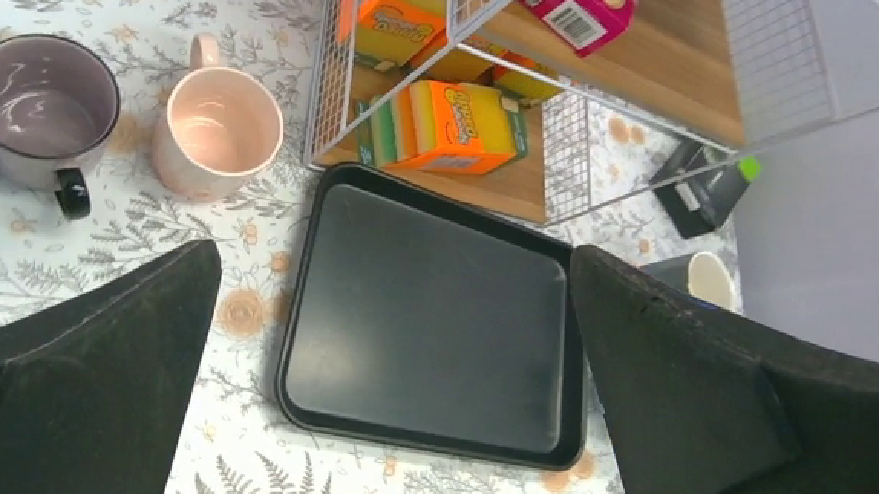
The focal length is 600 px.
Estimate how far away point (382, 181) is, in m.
0.588
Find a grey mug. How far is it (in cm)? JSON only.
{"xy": [40, 110], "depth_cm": 45.0}
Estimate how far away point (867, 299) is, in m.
0.772
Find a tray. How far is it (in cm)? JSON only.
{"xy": [443, 317], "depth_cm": 59.9}
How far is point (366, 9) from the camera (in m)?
0.538
